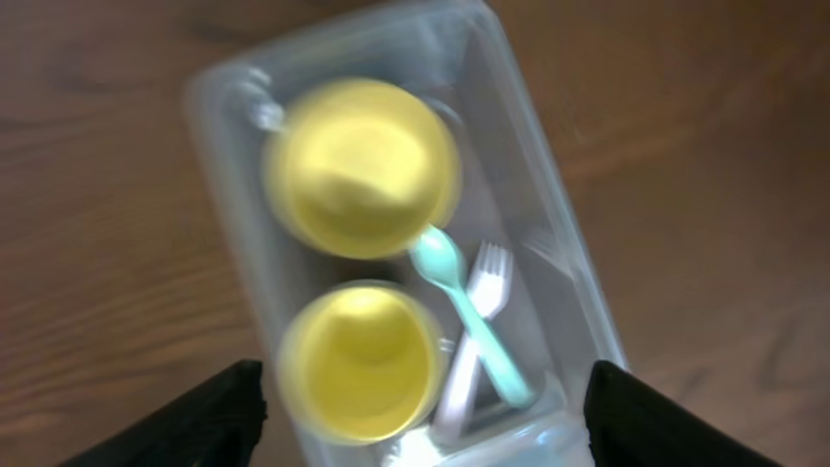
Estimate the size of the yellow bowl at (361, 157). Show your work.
Actual size ≈ 12.1 cm
Edge pixels: (282, 220), (439, 117)
Size in pixels = √((439 - 282)² + (220 - 117)²) = 188 px
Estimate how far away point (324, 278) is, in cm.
33.4
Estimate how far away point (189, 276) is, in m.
0.329
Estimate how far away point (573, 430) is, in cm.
33.8
